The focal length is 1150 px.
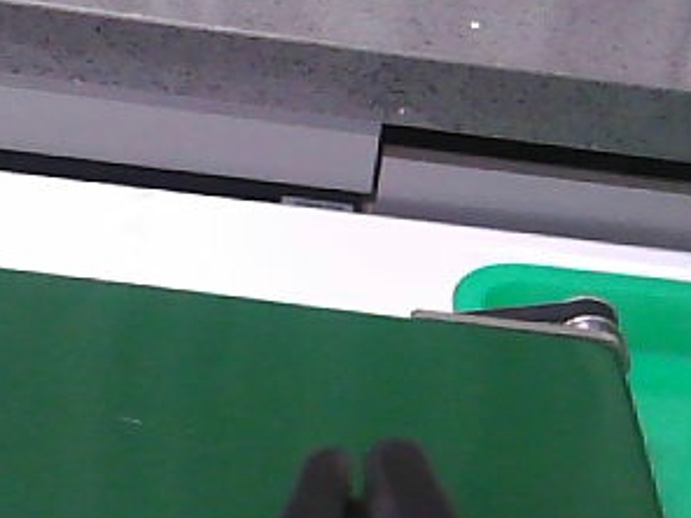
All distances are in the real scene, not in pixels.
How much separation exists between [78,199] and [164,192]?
45 millimetres

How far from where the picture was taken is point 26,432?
1.122 ft

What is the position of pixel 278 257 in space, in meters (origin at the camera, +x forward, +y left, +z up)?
(0.568, 0.033, 0.001)

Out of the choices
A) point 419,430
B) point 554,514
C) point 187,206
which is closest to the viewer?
point 554,514

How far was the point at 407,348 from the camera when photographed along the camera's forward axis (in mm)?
398

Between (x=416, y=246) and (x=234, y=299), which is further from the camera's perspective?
(x=416, y=246)

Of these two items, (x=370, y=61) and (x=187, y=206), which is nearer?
(x=370, y=61)

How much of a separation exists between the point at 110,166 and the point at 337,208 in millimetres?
123

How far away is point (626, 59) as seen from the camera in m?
0.588

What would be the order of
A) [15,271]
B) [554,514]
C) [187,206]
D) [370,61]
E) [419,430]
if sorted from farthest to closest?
[187,206], [370,61], [15,271], [419,430], [554,514]

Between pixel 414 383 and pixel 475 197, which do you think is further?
pixel 475 197

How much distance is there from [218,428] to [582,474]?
113 mm

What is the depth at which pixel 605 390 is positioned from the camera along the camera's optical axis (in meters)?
0.391

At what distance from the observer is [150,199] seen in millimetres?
599

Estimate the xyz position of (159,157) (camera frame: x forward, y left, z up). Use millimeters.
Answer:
(606, 98, 54)

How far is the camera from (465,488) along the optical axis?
0.345 m

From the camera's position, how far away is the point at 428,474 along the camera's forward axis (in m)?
0.103

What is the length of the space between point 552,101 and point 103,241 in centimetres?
23.1

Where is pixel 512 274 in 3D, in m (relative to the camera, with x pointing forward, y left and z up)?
(0.522, -0.076, -0.007)

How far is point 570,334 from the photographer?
16.34 inches

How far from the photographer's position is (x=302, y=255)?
0.573 m

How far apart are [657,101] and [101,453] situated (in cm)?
34.7

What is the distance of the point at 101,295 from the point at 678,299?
0.866 feet
